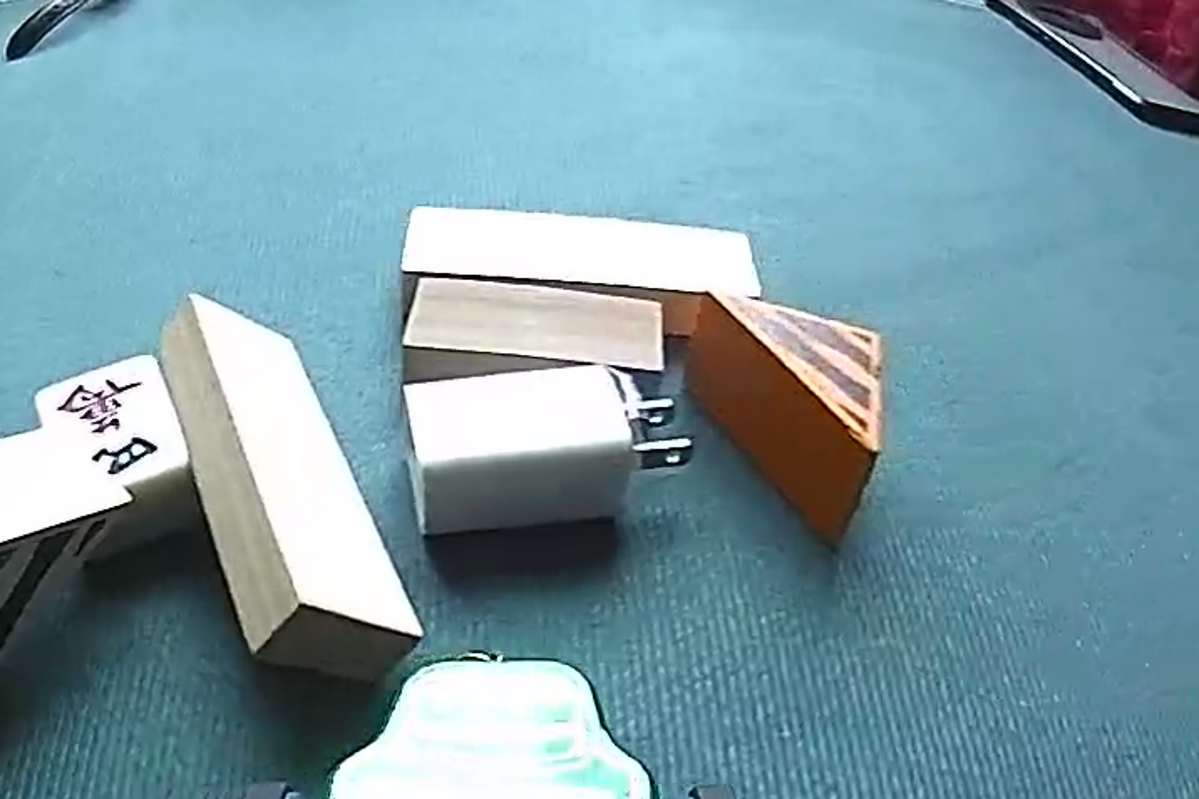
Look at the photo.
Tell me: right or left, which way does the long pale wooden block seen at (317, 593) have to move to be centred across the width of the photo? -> right
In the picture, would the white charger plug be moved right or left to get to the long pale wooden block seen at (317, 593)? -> left
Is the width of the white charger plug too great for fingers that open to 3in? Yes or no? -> no
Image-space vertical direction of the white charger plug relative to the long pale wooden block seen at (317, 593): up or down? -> up
